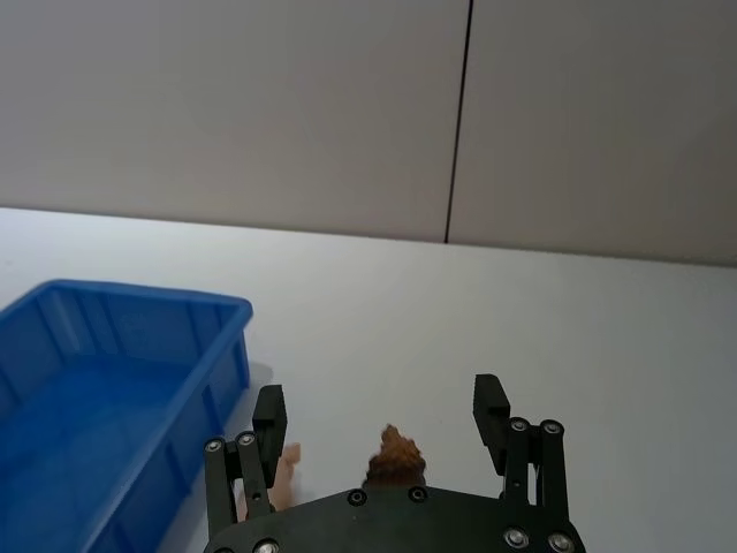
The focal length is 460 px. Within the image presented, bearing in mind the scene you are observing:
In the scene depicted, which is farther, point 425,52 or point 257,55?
point 257,55

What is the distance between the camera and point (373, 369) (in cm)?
39.1

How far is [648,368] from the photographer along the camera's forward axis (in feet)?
1.289

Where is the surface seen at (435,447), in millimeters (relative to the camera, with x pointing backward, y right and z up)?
(-326, 49, -123)

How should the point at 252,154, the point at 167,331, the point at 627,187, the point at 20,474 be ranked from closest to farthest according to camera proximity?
the point at 20,474 < the point at 167,331 < the point at 627,187 < the point at 252,154

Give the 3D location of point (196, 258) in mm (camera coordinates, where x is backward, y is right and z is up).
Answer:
(-540, -204, 22)

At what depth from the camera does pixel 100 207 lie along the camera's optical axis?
0.642m

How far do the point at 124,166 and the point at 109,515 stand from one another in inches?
20.42

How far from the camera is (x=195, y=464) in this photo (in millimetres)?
290

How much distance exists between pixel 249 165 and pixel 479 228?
30.1 cm

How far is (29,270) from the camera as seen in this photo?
0.516m

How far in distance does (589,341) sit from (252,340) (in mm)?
313

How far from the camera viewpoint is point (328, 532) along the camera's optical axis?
0.104 metres

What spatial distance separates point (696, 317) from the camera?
1.472 ft

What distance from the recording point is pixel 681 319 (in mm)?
445

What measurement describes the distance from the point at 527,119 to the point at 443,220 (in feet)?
0.492

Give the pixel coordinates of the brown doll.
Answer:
(394,455)

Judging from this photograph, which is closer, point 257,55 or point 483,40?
point 483,40
